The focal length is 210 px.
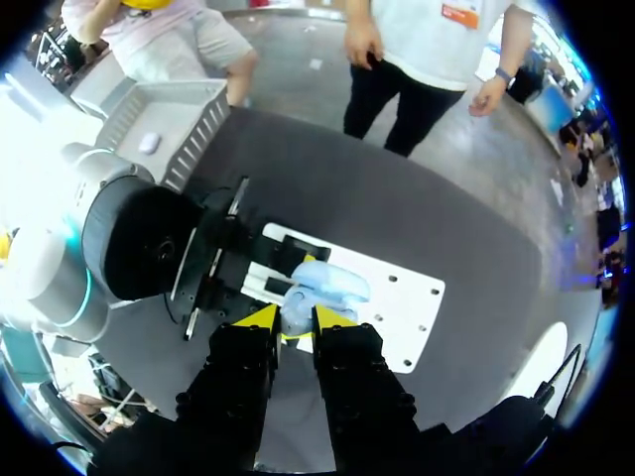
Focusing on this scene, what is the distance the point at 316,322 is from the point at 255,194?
253 mm

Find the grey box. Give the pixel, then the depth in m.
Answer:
(170,114), 0.363 m

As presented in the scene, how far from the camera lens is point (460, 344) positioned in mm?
252

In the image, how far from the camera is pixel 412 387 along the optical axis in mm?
245

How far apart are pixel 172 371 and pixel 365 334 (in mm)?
387

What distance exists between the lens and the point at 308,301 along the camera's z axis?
4.79 inches

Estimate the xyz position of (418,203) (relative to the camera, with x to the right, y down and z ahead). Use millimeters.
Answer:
(181, -44, 301)

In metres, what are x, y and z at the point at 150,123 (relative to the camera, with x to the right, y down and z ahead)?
(-0.383, -0.267, 0.363)

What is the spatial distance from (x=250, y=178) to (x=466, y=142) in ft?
5.208

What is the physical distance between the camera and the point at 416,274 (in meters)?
0.276

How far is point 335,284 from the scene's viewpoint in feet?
0.368

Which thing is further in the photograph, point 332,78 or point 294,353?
point 332,78

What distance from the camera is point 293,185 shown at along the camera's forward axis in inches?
12.30

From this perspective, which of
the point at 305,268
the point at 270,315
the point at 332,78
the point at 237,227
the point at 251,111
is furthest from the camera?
the point at 332,78

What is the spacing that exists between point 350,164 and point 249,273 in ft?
0.742

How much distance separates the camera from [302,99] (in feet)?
3.984

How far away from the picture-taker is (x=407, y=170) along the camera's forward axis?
0.312 meters

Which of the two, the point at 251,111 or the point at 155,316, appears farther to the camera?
the point at 251,111
